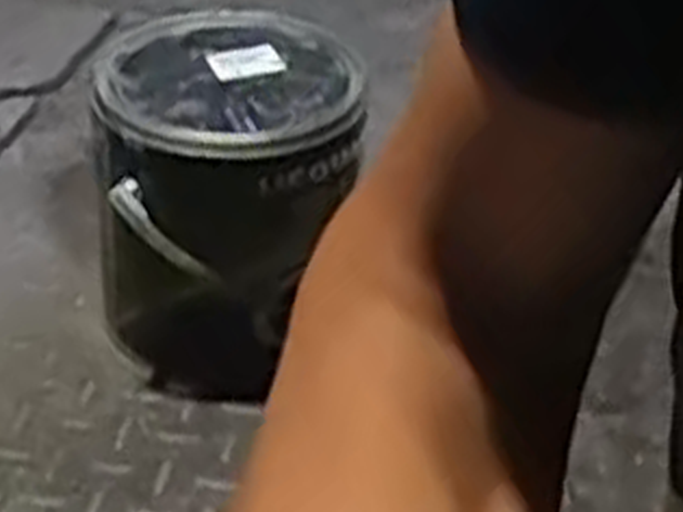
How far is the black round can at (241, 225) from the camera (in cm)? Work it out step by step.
Edge pixels: (229, 8), (229, 403)
Actual size: about 23.3 cm
Size in pixels = 403 - 8 = 395 px
Focal length: about 1410 px
Distance = focal length * actual size / size in pixels = 1410 * 23.3 / 395 = 83.2 cm
